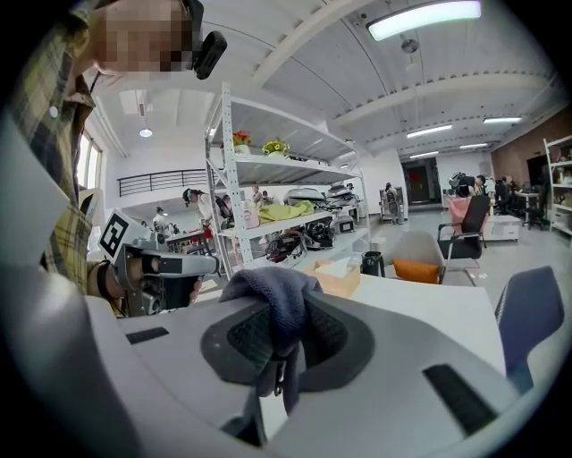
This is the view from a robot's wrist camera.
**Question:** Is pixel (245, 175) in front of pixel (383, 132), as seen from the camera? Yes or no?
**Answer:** Yes

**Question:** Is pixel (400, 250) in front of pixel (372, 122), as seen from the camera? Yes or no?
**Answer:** Yes

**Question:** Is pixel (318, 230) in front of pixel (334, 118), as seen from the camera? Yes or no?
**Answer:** Yes

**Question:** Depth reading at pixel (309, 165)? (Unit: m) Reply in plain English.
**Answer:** 1.06 m from the camera.

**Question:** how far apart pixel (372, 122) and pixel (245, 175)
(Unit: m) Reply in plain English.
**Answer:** About 3.52 m.

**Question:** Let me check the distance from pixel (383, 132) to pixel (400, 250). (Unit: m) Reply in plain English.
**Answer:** roughly 4.04 m

